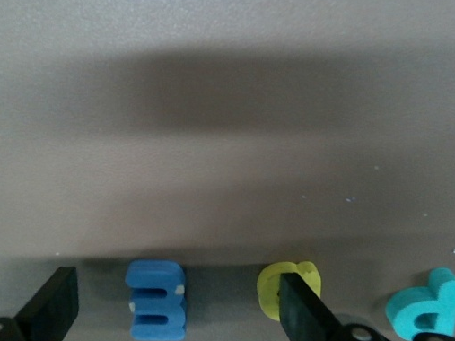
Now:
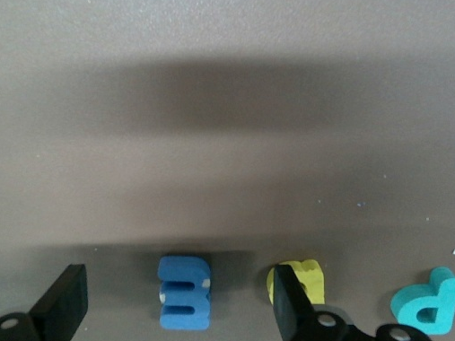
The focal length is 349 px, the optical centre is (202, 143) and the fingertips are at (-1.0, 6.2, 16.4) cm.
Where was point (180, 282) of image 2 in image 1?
[151, 289]
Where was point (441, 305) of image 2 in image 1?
[442, 310]
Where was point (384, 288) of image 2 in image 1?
[378, 292]
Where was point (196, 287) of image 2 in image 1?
[169, 294]
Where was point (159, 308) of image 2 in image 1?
[129, 317]
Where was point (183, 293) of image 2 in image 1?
[155, 301]
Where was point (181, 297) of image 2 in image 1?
[153, 305]
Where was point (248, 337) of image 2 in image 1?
out of view
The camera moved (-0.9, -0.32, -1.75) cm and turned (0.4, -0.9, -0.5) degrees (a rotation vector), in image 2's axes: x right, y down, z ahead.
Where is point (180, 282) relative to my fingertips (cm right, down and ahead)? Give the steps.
Same point in image 1: (151, 289)
Lens distortion: small
Without the rotation = (151, 289) rotated by (-0.4, 0.9, 0.5) degrees = (155, 291)
Shift in x = 155 - 180 = -25 px
Pixels from centre = 155 - 202 = -47 px
Depth = (focal length * move right - pixels from centre * move ahead) / shift = (349 * (-0.9) - (-47) * (-1.75)) / (-25) = (-314.1 - 82.25) / (-25) = -396.35 / (-25) = 15.9 cm
Right of the camera = (x - centre x) * depth / focal length = (180 - 202) * 15.9 / 349 = -1.0 cm
Down from the camera = (y - centre y) * depth / focal length = (282 - 143) * 15.9 / 349 = 6.3 cm
From the fingertips = (right, down, depth) - fingertips = (-1.0, 6.3, 15.9) - (-1.0, 6.2, 16.4) = (0.0, 0.1, -0.5) cm
Between the fingers? yes
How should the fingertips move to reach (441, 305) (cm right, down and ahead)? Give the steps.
Same point in image 1: (442, 310)
Lens distortion: small
Without the rotation = (442, 310) rotated by (-0.4, 0.9, 0.5) degrees = (449, 317)
Shift in y = 317 - 305 = 12 px
Pixels from centre = 317 - 143 = 174 px
Depth = (focal length * move down - pixels from centre * move ahead) / shift = (349 * (-0.32) - 174 * (-1.75)) / 12 = (-111.68 - (-304.5)) / 12 = 192.82 / 12 = 16.1 cm
Right of the camera ~ 11.2 cm
Down from the camera ~ 7.5 cm
From the fingertips = (right, down, depth) - fingertips = (11.2, 7.5, 16.1) - (-1.0, 6.2, 16.4) = (12.2, 1.3, -0.3) cm
Between the fingers? no
